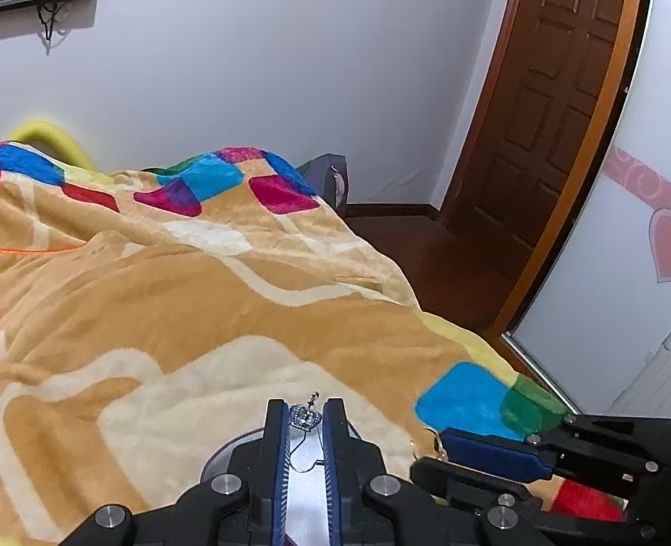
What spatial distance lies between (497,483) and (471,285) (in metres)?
1.78

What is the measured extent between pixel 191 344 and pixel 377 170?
1.83m

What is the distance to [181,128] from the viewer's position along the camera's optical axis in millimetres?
1287

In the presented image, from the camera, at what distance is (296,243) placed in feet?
2.05

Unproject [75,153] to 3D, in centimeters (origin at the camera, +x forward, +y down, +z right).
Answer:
(105.7, -45.1, -89.2)

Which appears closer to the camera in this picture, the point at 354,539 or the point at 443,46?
the point at 354,539

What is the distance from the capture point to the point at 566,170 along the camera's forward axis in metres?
1.54

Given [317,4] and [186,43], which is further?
[317,4]

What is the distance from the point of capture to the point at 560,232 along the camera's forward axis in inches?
41.28

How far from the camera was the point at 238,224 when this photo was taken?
0.64 metres

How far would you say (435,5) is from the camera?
149.1 centimetres

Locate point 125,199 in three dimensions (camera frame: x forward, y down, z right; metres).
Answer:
(0.585, -0.138, -0.362)

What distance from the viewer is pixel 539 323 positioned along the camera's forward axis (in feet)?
3.89

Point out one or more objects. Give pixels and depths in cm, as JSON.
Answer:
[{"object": "tan fleece blanket", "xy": [91, 301], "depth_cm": 25.9}, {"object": "brown door", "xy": [554, 78], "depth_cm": 148.5}]

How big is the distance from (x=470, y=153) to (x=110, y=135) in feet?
5.95

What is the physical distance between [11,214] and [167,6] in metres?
1.05

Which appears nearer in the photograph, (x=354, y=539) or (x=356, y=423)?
(x=354, y=539)

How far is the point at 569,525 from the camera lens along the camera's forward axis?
3.63 inches
